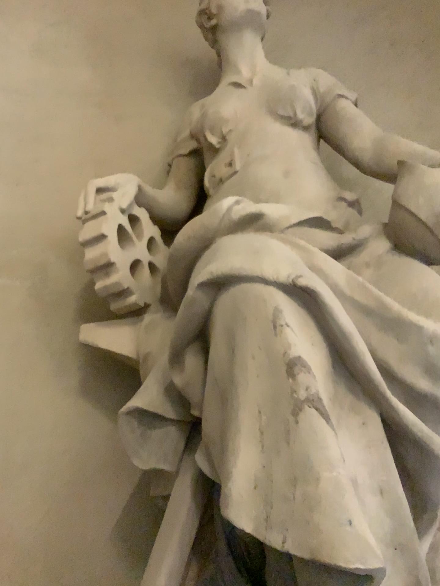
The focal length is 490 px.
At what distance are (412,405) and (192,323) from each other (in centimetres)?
65

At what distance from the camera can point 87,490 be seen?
207 centimetres

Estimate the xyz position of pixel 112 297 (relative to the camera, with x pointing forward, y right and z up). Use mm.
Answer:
(1809, -398, -23)

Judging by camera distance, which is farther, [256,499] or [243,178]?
[243,178]

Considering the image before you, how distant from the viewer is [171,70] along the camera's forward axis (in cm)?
304

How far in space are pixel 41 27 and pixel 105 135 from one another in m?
0.68

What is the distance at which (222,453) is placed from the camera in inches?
45.4

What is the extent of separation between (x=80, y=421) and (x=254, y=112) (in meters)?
1.58

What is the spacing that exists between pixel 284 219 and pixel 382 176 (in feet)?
2.11

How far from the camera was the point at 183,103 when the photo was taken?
297cm

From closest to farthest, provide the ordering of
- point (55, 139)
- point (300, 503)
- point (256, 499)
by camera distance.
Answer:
point (300, 503), point (256, 499), point (55, 139)

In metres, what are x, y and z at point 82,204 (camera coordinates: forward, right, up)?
(1.86, -0.52, 0.33)

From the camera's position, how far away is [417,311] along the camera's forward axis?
139 cm

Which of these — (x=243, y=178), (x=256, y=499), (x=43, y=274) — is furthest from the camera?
(x=43, y=274)

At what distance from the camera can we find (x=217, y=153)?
2.23 m

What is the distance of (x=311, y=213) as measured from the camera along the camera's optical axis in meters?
1.72

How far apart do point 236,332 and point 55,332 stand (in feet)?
4.32

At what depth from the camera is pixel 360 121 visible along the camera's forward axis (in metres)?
2.23

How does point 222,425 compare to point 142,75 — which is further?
point 142,75

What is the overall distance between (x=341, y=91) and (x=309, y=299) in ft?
5.07

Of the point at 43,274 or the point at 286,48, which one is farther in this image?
the point at 286,48

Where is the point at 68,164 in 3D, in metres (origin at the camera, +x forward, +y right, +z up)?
(2.52, -0.78, 0.65)

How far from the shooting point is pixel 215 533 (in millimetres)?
1620
